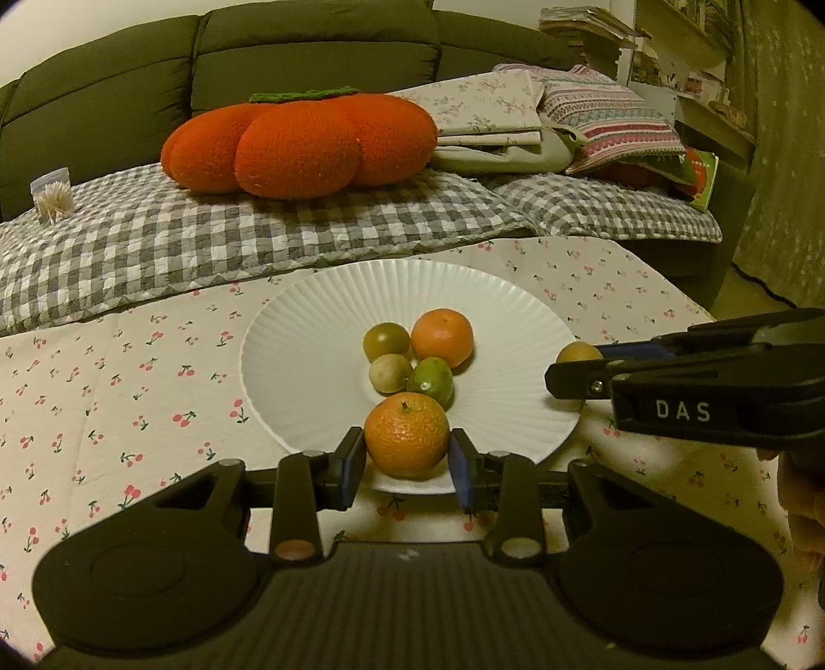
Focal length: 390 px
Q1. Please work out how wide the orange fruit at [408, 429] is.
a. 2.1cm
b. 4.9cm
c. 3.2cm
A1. c. 3.2cm

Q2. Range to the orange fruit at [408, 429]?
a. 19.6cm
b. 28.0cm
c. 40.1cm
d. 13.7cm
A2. d. 13.7cm

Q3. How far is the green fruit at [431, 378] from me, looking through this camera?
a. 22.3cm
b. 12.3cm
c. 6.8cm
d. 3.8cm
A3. a. 22.3cm

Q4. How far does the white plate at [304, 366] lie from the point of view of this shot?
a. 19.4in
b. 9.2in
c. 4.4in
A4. b. 9.2in

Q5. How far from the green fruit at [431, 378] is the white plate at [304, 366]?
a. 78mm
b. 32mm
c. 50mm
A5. a. 78mm

